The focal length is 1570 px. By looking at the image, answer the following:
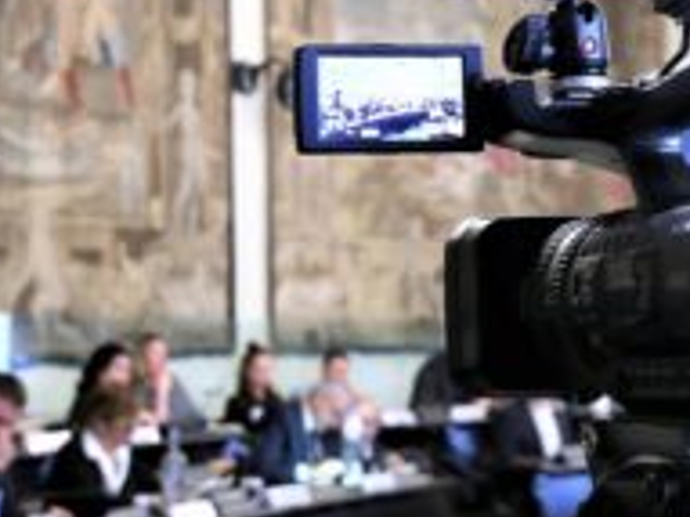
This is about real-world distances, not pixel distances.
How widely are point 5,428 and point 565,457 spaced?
3670 mm

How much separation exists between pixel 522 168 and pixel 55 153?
17.5 ft

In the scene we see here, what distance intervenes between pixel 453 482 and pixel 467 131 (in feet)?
21.7

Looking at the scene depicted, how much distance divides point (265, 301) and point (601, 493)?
9354 millimetres

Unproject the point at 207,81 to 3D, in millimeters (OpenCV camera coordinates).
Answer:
(-878, -1127, 9989)

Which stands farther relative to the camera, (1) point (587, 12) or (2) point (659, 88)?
(1) point (587, 12)

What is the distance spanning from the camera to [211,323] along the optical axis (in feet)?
32.4

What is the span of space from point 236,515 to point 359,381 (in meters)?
5.89

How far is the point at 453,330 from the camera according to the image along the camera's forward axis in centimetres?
140

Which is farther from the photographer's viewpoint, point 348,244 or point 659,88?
point 348,244

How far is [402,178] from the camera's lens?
11.9 m

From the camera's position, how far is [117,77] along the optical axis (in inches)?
366

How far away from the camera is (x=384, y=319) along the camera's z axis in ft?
37.8

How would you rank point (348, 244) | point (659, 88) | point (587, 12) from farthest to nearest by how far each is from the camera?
point (348, 244) > point (587, 12) > point (659, 88)

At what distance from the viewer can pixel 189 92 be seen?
983cm

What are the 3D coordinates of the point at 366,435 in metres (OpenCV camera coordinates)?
(0.10, 0.87, 7.79)

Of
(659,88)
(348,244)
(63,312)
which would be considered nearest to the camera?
(659,88)

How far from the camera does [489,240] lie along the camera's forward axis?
4.58 feet

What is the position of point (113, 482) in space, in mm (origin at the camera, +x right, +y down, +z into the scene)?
(-847, 822, 5683)

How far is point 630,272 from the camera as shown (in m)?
1.11

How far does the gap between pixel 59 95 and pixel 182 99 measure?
1097 millimetres

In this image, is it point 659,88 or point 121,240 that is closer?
point 659,88

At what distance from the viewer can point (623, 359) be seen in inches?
44.7
